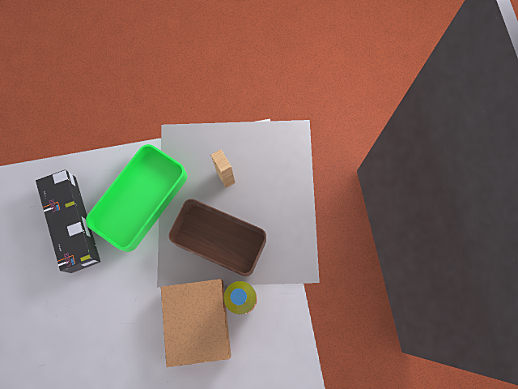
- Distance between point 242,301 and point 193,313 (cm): 14.6 cm
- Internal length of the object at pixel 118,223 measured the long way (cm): 22.2 cm
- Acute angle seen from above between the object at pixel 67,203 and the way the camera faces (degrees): 18°
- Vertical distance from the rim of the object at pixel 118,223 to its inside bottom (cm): 3.6 cm
